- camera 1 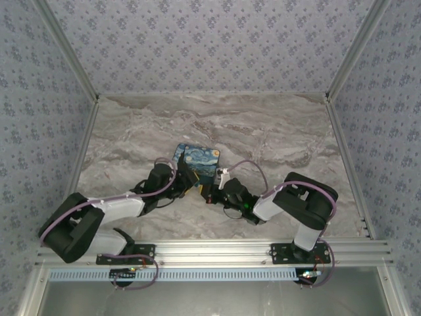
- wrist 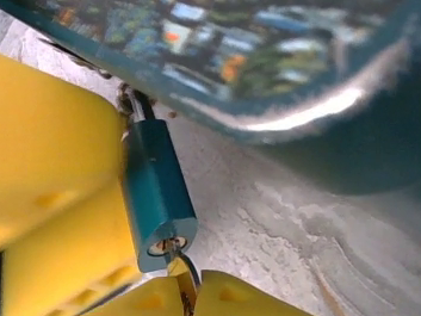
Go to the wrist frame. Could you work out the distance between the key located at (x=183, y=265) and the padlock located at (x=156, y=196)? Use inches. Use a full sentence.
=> Between the key located at (x=183, y=265) and the padlock located at (x=156, y=196), the distance is 0.6 inches.
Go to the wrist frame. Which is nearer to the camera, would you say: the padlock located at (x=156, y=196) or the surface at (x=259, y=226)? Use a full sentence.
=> In the depth comparison of the padlock located at (x=156, y=196) and the surface at (x=259, y=226), the closer one is the padlock located at (x=156, y=196).
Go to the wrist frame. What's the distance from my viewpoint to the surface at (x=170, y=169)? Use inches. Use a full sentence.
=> The camera sees the surface at (x=170, y=169) at a depth of 3.6 inches.
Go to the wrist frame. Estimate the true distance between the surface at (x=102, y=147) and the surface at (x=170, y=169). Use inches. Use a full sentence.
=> Measured in 3D, the distance from the surface at (x=102, y=147) to the surface at (x=170, y=169) is 0.6 inches.
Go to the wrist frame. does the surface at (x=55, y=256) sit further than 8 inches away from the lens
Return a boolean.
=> False
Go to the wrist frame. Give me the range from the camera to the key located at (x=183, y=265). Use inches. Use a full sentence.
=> The key located at (x=183, y=265) sits 3.7 inches from the camera.
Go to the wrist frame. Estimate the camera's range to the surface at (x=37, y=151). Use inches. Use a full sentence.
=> The surface at (x=37, y=151) has a depth from the camera of 2.9 inches.
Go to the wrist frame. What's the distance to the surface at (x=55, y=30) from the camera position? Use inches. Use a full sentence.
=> The z-distance from the camera to the surface at (x=55, y=30) is 3.3 inches.
